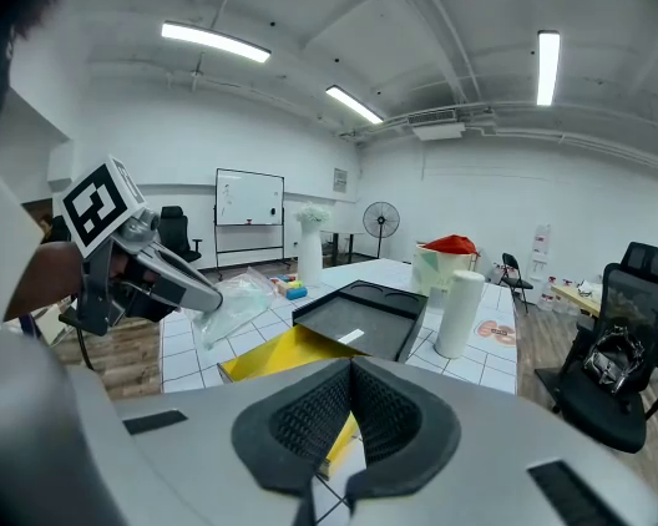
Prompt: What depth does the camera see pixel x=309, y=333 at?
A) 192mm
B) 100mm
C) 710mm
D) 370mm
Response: D) 370mm

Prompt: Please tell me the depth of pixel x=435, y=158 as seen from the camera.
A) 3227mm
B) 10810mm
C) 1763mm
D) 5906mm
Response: A) 3227mm

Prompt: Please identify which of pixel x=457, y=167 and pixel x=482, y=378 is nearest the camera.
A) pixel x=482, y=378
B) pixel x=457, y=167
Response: A) pixel x=482, y=378

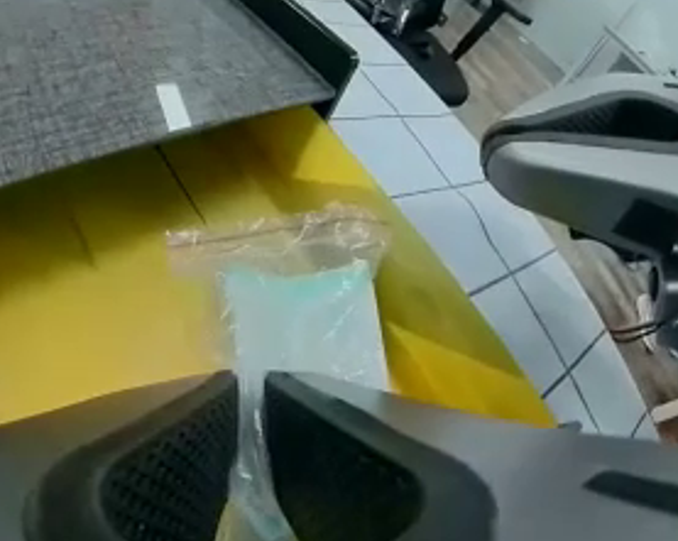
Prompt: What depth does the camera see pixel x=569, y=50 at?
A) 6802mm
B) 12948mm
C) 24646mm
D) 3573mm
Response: D) 3573mm

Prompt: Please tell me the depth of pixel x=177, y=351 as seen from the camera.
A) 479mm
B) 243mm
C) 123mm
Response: C) 123mm

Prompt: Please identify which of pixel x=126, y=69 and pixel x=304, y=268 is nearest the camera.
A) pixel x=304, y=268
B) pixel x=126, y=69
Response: B) pixel x=126, y=69

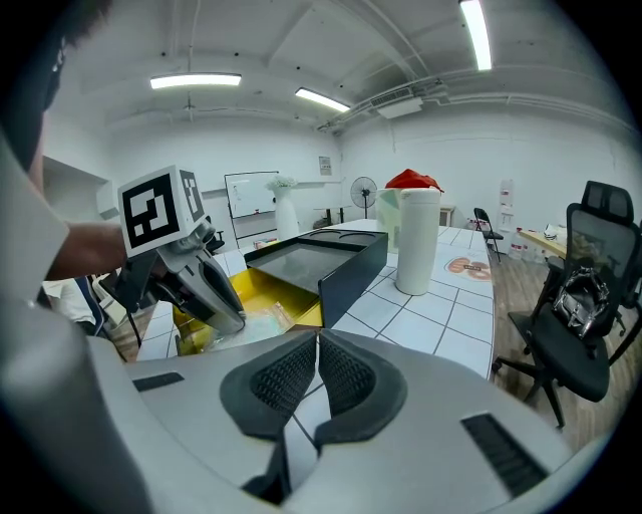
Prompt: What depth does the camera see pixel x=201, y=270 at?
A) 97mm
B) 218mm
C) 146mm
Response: C) 146mm

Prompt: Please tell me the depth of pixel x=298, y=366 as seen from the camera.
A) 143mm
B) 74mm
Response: B) 74mm

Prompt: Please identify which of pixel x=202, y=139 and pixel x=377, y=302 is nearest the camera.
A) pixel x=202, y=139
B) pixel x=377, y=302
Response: B) pixel x=377, y=302

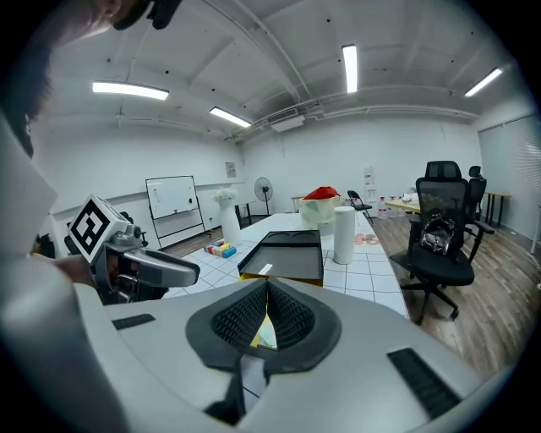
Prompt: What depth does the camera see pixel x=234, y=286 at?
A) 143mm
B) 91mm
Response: B) 91mm

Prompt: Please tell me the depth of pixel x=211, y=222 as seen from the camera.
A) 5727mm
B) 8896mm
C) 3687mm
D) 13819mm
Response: C) 3687mm

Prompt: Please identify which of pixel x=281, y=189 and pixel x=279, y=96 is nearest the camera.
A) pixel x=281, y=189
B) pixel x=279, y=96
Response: B) pixel x=279, y=96

